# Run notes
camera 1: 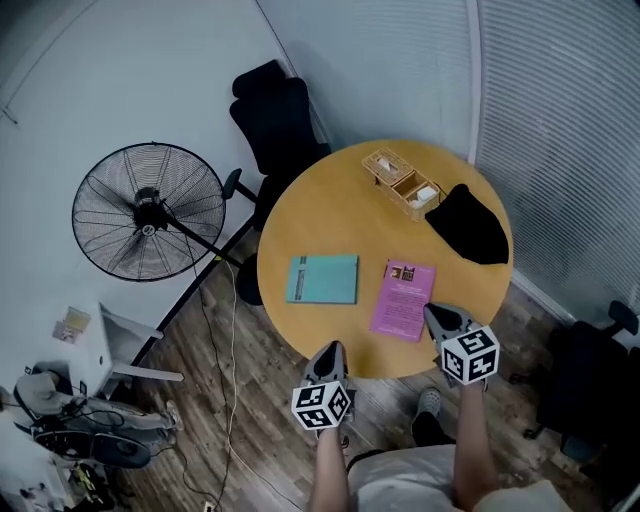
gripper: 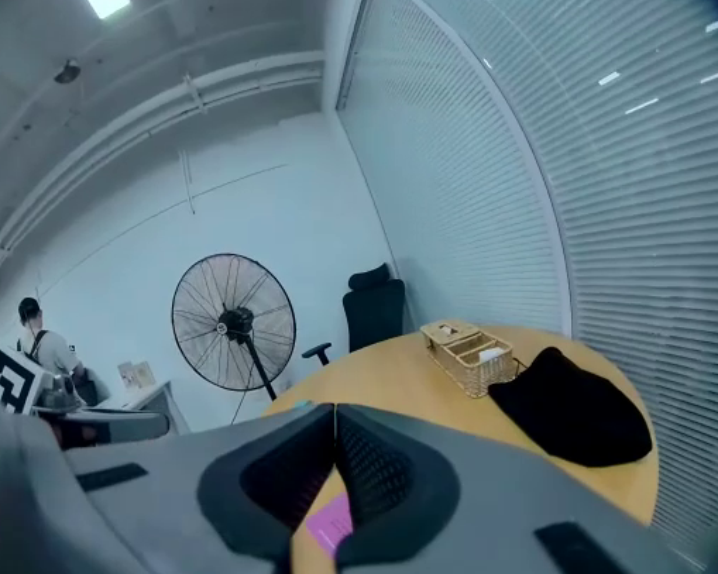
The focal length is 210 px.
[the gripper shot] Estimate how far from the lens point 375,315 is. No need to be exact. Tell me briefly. Point 375,315 lies at roughly 1.5 meters from the camera.
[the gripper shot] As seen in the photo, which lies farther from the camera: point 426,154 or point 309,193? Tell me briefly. Comparing point 309,193 and point 426,154, the more distant object is point 309,193.
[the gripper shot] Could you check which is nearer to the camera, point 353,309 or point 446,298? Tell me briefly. Of the two, point 353,309 and point 446,298, the one nearest the camera is point 446,298.
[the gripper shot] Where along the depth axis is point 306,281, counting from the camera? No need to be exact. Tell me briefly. The depth of point 306,281 is 1.6 meters.
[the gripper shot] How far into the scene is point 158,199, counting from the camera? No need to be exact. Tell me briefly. Point 158,199 appears at a camera distance of 1.3 meters.
